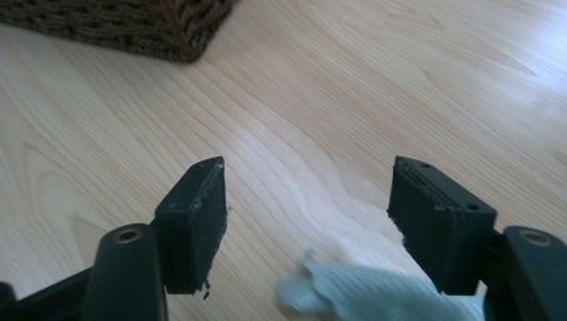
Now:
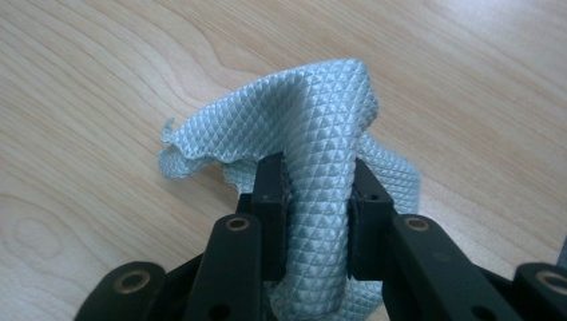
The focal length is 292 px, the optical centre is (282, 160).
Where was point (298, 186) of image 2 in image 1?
out of view
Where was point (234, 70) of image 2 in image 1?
[359, 200]
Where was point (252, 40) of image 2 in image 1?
[377, 172]
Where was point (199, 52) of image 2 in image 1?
[327, 177]
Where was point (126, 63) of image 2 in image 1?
[260, 178]
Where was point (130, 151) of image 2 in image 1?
[257, 269]
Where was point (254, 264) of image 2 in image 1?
on the gripper
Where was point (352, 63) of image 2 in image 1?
hidden
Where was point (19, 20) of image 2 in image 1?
[177, 126]
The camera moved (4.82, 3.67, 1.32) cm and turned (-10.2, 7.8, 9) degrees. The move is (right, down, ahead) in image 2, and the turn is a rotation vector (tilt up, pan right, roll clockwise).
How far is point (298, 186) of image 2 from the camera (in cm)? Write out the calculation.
In image 1: out of view, so can't triangulate
Depth ≈ 8.2 cm
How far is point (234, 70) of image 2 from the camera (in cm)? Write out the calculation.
In image 1: (359, 200)
Lens distortion: small
With the camera's turn undone = (359, 200) rotated by (10.2, -7.8, -9) degrees = (319, 138)
Disparity in x = 319 - 234 = 85 px
Pixels from centre = 319 - 282 = 37 px
Depth = (focal length × move right - pixels from centre × move ahead) / disparity = (292 × 4.82 - 37 × 1.32) / 85 = (1407.44 - 48.84) / 85 = 1358.6 / 85 = 16.0 cm
